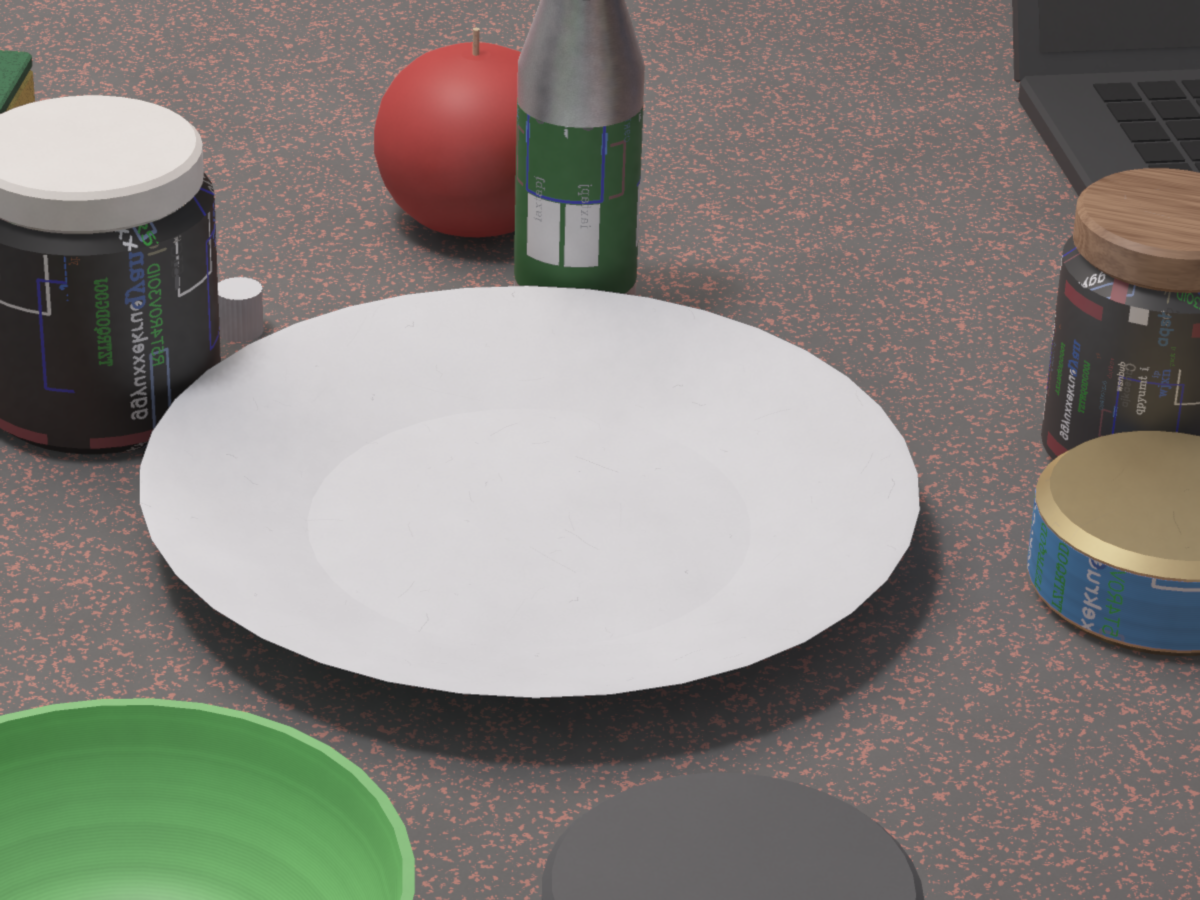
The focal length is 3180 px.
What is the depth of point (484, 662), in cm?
95.1
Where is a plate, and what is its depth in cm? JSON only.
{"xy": [529, 491], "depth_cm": 104.5}
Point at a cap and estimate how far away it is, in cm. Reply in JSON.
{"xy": [240, 309], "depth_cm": 112.7}
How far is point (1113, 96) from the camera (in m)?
1.303
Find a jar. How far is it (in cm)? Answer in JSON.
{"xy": [102, 271], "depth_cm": 102.4}
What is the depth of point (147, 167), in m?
1.030
